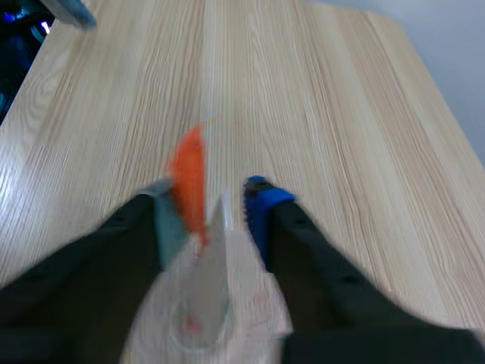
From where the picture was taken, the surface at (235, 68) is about 42 centimeters away.
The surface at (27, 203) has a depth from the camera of 27 centimeters.
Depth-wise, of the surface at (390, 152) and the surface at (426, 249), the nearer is the surface at (426, 249).
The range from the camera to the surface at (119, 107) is 34 centimeters.
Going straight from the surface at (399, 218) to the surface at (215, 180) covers 21 centimeters.
